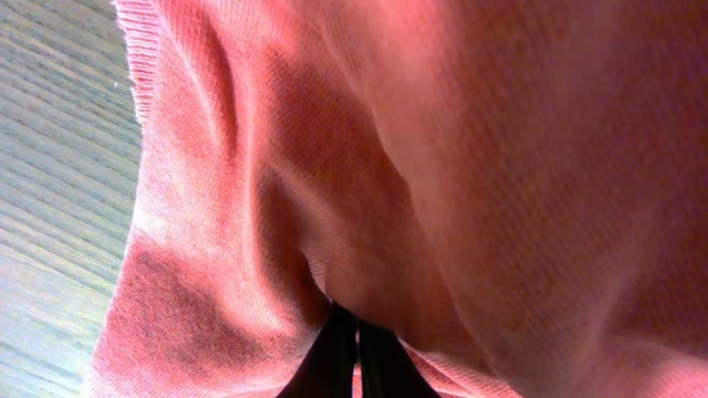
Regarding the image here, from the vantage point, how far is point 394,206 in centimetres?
8.0

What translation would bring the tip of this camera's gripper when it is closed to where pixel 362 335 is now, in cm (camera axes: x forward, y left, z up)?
(-1.5, -0.2, 0.3)

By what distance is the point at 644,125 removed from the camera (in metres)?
0.061

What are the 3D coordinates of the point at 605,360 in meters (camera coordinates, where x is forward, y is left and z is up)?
(0.081, -0.057, -0.037)

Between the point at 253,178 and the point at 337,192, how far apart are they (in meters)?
0.019

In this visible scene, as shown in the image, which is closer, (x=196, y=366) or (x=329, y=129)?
(x=329, y=129)

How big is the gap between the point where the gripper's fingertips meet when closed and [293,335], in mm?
16

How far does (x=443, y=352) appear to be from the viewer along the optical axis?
89 mm

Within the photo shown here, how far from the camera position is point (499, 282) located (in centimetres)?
7.3

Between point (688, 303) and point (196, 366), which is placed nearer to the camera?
point (688, 303)

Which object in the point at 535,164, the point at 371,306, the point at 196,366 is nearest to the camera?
the point at 535,164

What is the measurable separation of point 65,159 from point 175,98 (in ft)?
0.137

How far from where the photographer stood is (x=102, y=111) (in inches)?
3.26

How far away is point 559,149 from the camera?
0.062 m

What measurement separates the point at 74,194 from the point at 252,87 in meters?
0.067

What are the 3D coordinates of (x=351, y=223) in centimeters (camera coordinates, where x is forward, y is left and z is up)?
(8.1, 0.1, -0.5)

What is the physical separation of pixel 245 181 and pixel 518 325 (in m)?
0.068

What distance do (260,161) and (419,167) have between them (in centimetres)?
3.4

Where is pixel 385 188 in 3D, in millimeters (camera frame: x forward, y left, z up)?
(79, -6, 2)

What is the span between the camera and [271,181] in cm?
7.9

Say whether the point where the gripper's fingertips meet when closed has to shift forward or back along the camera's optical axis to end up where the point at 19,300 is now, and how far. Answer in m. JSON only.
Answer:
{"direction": "forward", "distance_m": 0.039}

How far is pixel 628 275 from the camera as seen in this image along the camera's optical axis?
0.071m

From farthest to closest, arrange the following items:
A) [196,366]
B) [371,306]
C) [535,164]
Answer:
[196,366] → [371,306] → [535,164]

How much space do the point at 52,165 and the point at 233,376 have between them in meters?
0.078

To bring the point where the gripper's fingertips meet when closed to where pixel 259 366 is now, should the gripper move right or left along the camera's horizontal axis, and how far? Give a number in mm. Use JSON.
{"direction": "left", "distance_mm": 28}

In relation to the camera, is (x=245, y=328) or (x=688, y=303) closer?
(x=688, y=303)

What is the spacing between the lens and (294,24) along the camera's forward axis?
0.065 m
